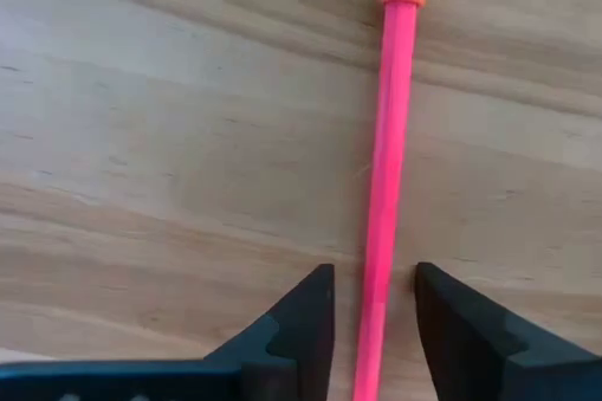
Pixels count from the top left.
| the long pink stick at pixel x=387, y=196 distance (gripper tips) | 2.7 centimeters |
